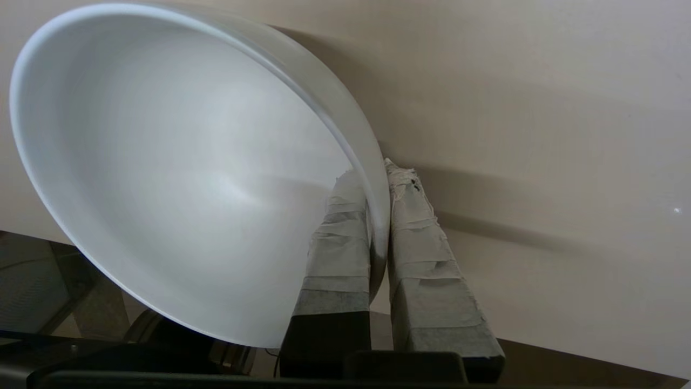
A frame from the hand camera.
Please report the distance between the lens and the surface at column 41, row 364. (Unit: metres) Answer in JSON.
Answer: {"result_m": 0.41}
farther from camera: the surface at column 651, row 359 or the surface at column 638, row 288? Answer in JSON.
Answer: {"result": "surface at column 651, row 359"}
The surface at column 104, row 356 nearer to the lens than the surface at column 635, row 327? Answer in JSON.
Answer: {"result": false}
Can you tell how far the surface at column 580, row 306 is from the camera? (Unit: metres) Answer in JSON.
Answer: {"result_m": 0.19}
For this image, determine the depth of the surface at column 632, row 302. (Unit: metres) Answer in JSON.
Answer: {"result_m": 0.18}
